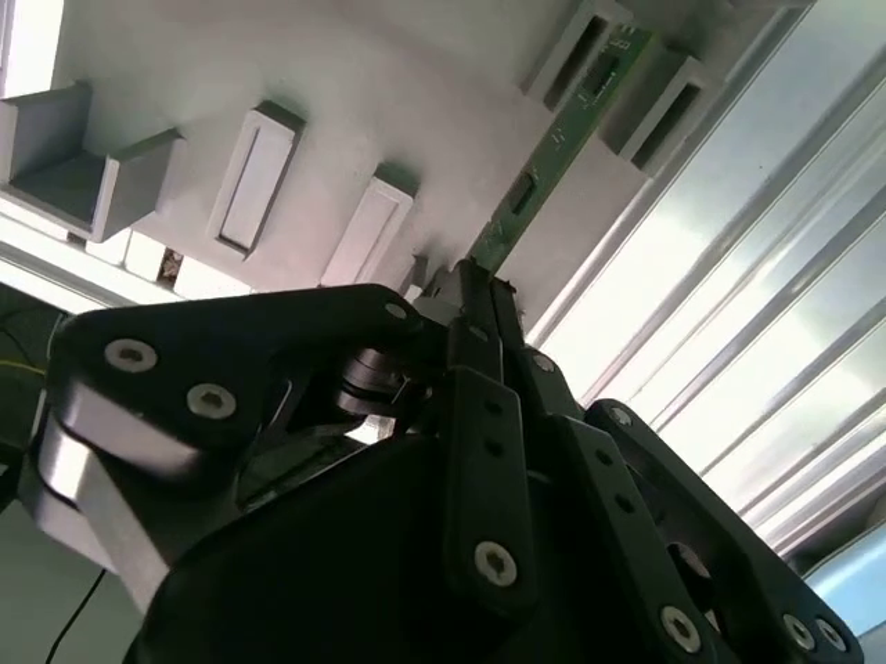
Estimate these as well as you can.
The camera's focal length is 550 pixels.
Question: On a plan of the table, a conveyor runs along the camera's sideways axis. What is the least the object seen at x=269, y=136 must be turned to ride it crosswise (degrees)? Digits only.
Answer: 29

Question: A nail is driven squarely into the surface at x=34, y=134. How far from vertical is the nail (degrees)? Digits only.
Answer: 87

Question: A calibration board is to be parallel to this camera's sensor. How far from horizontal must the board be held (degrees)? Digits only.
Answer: 31

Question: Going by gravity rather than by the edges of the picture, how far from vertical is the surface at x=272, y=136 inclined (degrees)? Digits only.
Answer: 79

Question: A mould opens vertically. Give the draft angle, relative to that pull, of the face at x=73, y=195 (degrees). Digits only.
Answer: 8

